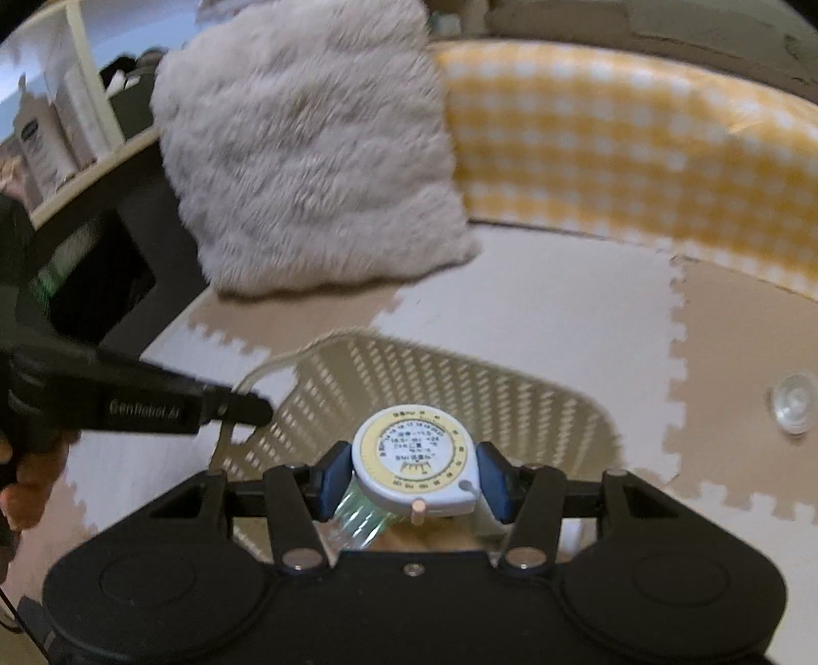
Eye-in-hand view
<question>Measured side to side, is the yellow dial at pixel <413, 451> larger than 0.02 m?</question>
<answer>Yep</answer>
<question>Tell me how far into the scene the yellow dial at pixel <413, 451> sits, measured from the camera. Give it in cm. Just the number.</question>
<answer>13.8</answer>
